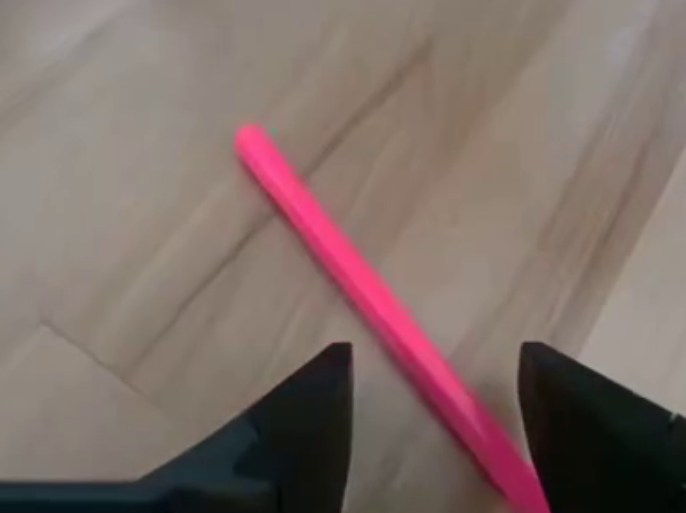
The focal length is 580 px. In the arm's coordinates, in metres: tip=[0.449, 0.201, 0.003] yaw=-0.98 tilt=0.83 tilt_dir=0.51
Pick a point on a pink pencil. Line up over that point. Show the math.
Pink pencil: pixel (457, 405)
Going straight down, the gripper lands at: (429, 374)
Offset right in the image ≈ 0.006 m
Offset up in the image ≈ -0.006 m
Image right, in the arm's axes = (cos(yaw), sin(yaw)) = (cos(-0.98), sin(-0.98)) = (0.557, -0.830)
Image up, in the arm's axes = (-sin(yaw), cos(yaw)) = (0.830, 0.557)
Move = offset right × image right + offset up × image up = 0.006 × (0.557, -0.830) + (-0.006) × (0.830, 0.557) = (-0.002, -0.008) m
New position = tip + move = (0.449, 0.201) + (-0.002, -0.008) = (0.447, 0.193) m
Distance to move = √((-0.002)² + (-0.008)²) = 0.008 m
Lined up to begin with (within 0.02 m)? 0.008 < 0.02, so yes
